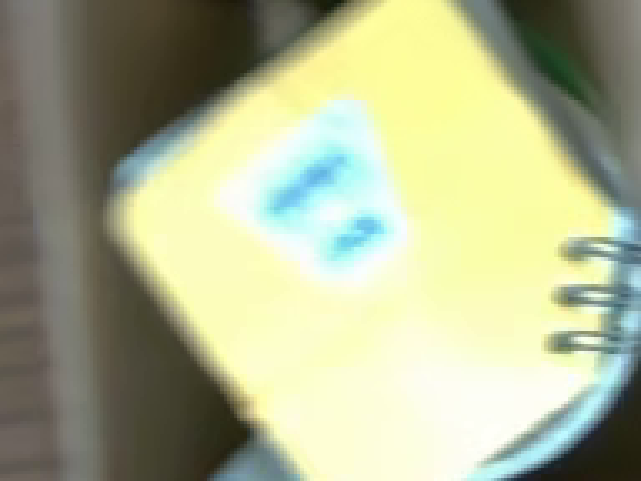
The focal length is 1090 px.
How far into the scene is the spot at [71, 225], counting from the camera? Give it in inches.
8.7 inches, roughly.
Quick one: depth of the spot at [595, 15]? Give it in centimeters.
27.2 centimeters, roughly.
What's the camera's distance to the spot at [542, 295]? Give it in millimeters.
Approximately 195 millimeters.
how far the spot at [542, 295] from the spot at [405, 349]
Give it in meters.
0.027 meters or so.
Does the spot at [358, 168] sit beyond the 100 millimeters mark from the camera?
Yes.
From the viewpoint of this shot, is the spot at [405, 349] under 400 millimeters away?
Yes.
